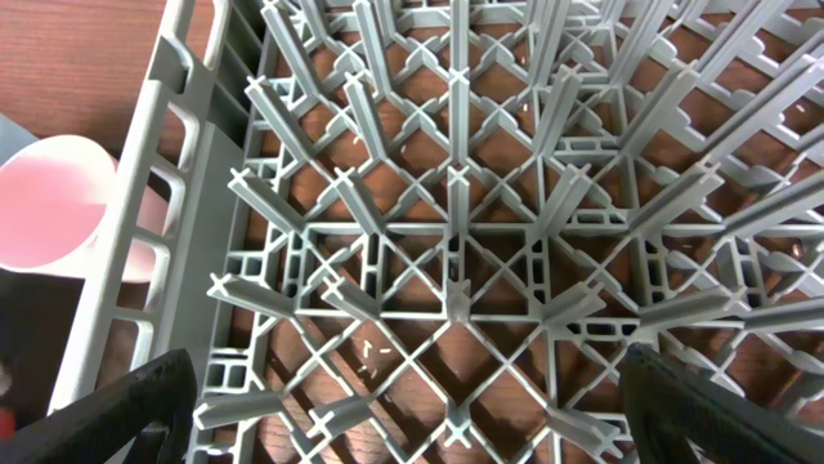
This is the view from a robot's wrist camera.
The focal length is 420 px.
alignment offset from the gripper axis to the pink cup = 19.4 cm to the left, 0.3 cm up
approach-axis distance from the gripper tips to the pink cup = 14.8 cm
